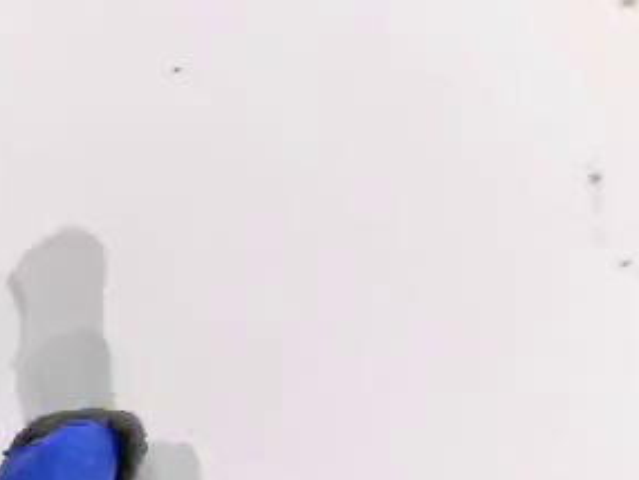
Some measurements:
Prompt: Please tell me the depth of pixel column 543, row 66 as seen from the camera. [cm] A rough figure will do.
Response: Depth: 14 cm.

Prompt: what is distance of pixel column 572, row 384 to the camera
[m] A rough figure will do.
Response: 0.13 m, roughly.

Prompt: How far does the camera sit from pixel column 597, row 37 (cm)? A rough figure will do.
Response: Roughly 13 cm from the viewpoint.

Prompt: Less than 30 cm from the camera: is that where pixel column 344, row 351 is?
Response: yes

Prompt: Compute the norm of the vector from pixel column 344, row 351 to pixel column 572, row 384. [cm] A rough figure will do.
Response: Roughly 3 cm in a straight line.

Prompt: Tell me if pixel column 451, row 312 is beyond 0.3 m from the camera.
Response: no

